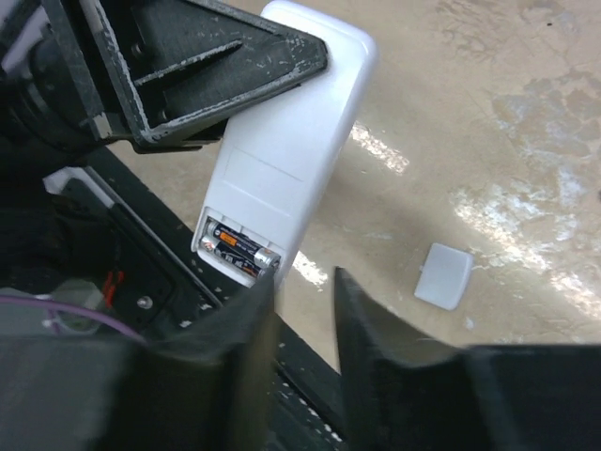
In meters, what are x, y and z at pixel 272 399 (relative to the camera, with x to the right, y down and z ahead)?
(-0.033, 0.156, 0.340)

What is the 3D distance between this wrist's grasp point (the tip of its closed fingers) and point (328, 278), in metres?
0.190

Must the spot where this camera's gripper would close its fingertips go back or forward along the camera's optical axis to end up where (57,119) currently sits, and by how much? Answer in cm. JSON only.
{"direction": "forward", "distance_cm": 3.6}

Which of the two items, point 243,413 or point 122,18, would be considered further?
point 122,18

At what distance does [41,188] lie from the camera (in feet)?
0.788

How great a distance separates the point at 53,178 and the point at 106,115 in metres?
0.365

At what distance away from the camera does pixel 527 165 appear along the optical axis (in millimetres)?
292

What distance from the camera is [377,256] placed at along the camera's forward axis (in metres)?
0.324

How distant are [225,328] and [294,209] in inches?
3.56

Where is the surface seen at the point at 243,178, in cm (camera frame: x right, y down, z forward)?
(-3.0, -2.5, 17.3)

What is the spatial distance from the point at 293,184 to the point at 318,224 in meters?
0.180

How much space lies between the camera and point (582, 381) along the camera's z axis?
0.031 meters

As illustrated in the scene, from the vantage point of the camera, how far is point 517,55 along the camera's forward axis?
0.984 ft

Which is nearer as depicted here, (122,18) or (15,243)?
(122,18)

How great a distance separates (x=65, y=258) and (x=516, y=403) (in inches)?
14.52

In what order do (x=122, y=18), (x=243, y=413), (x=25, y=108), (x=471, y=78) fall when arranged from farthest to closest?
(x=471, y=78), (x=25, y=108), (x=122, y=18), (x=243, y=413)

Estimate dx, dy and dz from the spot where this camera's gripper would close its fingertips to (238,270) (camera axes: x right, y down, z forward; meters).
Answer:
(-0.034, 0.002, 0.041)

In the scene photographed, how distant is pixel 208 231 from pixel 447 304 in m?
0.206

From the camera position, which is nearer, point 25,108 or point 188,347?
point 188,347

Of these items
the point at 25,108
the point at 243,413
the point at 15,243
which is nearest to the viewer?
the point at 243,413

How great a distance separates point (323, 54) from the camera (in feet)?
0.461

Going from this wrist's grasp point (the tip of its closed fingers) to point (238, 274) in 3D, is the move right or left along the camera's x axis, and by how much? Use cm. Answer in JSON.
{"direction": "left", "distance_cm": 3.4}

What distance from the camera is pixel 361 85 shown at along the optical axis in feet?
0.477

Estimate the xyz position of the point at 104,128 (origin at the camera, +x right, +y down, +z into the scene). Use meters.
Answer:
(-0.084, -0.043, 0.152)

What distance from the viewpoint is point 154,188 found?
406 millimetres

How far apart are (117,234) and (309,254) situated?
0.718 ft

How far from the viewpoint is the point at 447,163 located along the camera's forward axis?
0.311 m
